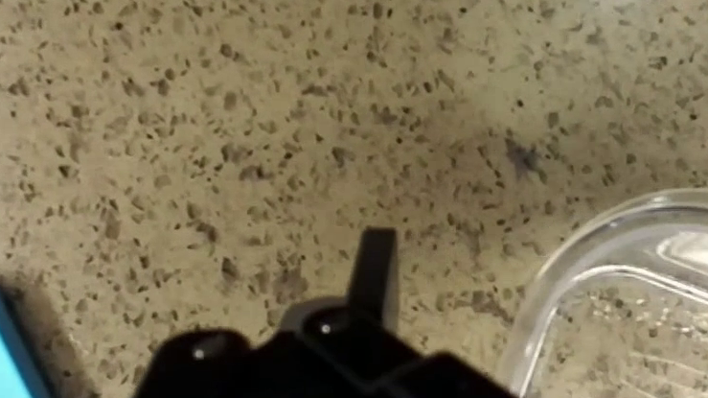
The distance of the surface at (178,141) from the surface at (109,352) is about 6.8cm.
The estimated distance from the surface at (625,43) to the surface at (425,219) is 8.6cm.
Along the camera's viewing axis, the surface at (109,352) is 22.9cm out.
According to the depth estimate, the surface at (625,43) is 21.6cm from the camera.
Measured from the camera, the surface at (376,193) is 22.2cm away.
